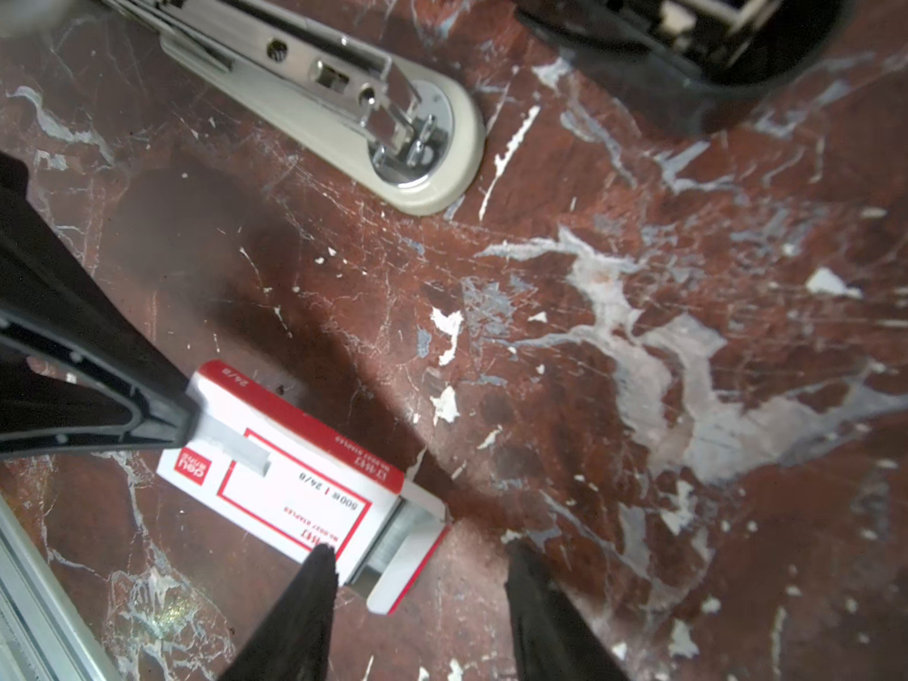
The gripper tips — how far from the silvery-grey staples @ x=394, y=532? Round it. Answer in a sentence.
The silvery-grey staples @ x=394, y=532 sits 2 cm from the gripper's fingertips.
